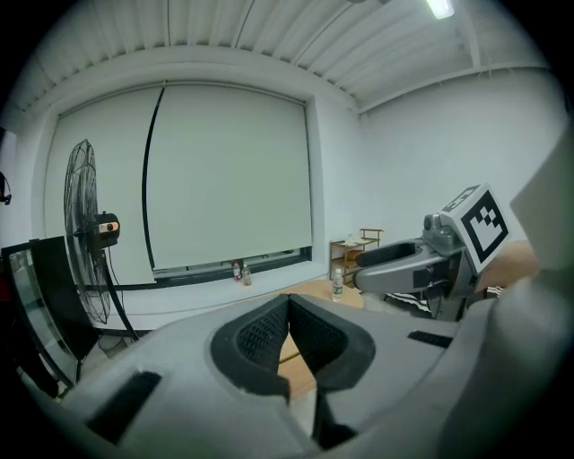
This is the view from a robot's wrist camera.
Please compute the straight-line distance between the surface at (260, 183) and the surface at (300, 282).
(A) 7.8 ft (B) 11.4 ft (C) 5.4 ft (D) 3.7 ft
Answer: D
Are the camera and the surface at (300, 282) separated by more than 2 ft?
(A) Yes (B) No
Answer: A
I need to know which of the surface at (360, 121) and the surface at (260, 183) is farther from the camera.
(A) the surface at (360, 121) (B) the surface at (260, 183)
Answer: A
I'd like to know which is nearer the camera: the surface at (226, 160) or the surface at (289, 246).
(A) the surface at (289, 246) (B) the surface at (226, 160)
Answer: B
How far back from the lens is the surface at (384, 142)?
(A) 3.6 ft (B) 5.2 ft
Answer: B
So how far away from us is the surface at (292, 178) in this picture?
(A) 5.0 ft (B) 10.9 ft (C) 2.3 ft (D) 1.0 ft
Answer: A
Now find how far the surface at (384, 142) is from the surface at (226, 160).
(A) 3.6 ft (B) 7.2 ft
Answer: B
